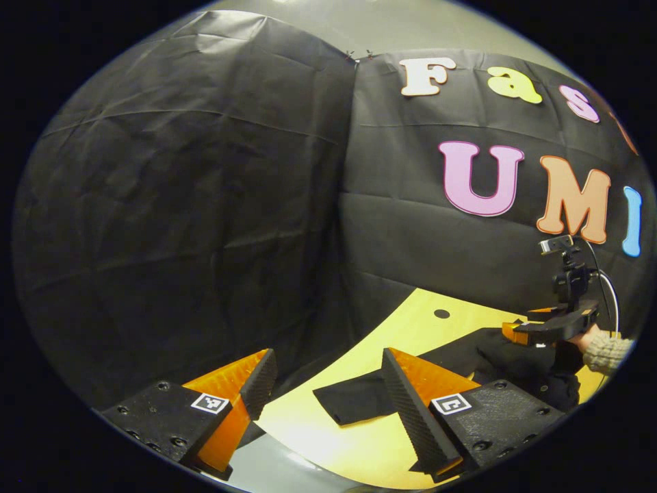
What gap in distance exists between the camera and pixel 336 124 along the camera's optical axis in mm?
779

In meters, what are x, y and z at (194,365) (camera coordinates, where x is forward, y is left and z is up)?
(0.428, 0.375, -0.370)

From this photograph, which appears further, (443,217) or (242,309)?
(443,217)

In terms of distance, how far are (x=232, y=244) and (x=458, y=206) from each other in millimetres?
734

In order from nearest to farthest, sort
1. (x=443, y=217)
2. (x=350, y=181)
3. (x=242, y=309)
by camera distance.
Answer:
(x=242, y=309) < (x=443, y=217) < (x=350, y=181)

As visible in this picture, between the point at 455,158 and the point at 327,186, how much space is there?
50.2 centimetres

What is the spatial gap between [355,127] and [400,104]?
0.24m

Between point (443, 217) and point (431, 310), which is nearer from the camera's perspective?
point (431, 310)

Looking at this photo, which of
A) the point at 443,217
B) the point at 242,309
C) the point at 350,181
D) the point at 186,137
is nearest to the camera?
the point at 186,137

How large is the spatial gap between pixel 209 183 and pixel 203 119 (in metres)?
0.20

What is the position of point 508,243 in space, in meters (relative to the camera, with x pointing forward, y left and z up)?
(0.555, -0.613, 0.014)

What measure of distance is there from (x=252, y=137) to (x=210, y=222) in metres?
0.29

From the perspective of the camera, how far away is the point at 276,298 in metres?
0.66

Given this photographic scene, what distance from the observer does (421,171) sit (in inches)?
28.13

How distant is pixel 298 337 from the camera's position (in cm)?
75.7

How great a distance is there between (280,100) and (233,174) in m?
0.35

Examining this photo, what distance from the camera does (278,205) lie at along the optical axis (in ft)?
2.04

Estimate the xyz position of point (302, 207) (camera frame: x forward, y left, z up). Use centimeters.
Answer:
(70.6, 8.8, 14.8)

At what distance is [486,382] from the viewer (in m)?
0.25

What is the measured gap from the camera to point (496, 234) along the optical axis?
580mm

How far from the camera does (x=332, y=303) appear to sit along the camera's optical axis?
2.998ft

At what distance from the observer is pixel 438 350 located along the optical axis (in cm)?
38.6

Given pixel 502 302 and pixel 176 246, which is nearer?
pixel 176 246
